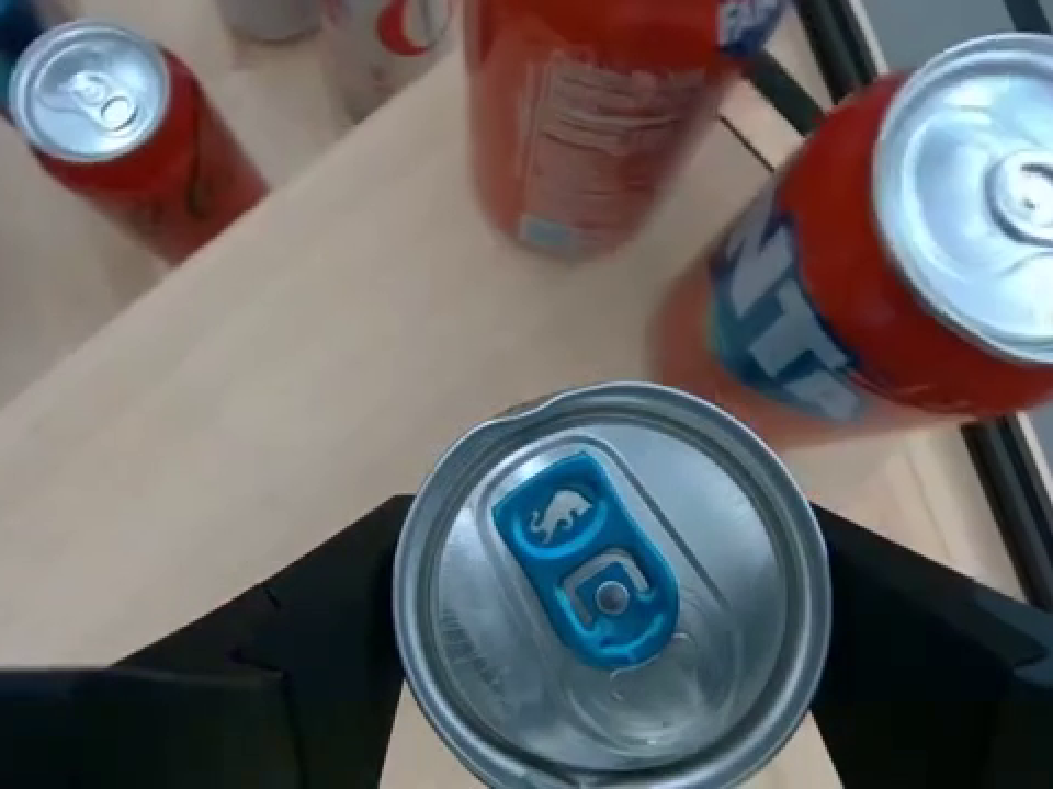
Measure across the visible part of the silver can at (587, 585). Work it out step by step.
True size: about 5.1 cm
Endpoints: (395, 585), (828, 585)
Size in the image = 828 - 395 = 433 px
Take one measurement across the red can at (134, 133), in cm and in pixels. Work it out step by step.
True size: about 5.9 cm
Endpoints: (78, 191), (192, 76)
Size in the image = sqrt((192 - 78)^2 + (191 - 76)^2) = 162 px
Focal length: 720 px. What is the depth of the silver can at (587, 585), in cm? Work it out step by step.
Distance from the camera = focal length * true size / size in the image = 720 * 5.1 / 433 = 8.5 cm
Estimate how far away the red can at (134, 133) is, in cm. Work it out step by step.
Distance from the camera = focal length * true size / size in the image = 720 * 5.9 / 162 = 26.2 cm
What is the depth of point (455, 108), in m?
0.234
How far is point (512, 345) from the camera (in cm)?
22.4
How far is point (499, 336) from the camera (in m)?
0.224
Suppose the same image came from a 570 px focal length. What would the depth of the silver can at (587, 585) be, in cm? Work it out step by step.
Distance from the camera = focal length * true size / size in the image = 570 * 5.1 / 433 = 6.7 cm
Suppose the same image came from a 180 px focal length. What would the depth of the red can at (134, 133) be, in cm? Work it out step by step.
Distance from the camera = focal length * true size / size in the image = 180 * 5.9 / 162 = 6.6 cm
